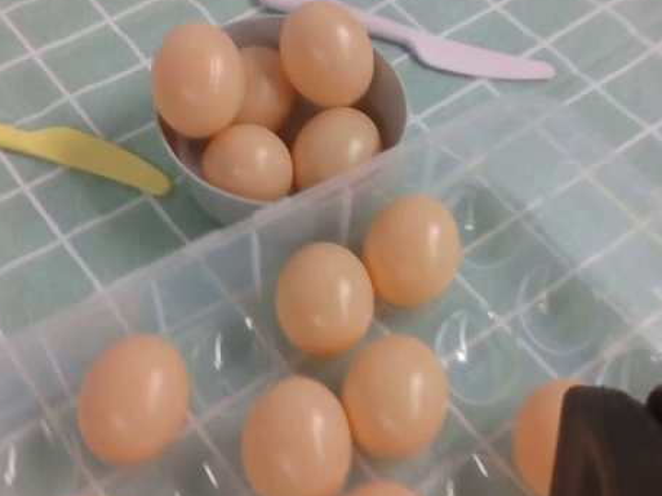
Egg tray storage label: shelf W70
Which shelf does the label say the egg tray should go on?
The label says the egg tray goes on shelf W70.
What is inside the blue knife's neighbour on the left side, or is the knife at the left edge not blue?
The knife at the left edge is yellow, not blue.
For this image, determine the depth of pixel (x=359, y=26). Tell me briefly.
Pixel (x=359, y=26) has a depth from the camera of 41.6 centimetres.
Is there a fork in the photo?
No, there is no fork in view.
Between the egg at (x=542, y=438) and pixel (x=163, y=106), which is further from where the shot was taken? Use a full sentence.
Of pixel (x=163, y=106) and the egg at (x=542, y=438), the one with the larger depth is pixel (x=163, y=106).
How far does the camera sit from pixel (x=128, y=319)? Tell me briefly.
Pixel (x=128, y=319) lies at roughly 36.6 centimetres from the camera.
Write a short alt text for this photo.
Brown eggs sit in a bowl and a clear plastic tray on a green surface with white grid lines.
How far is pixel (x=219, y=406) from me, looking through this camera? Tell me briefly.
Measured from the camera, pixel (x=219, y=406) is 37.2 centimetres away.
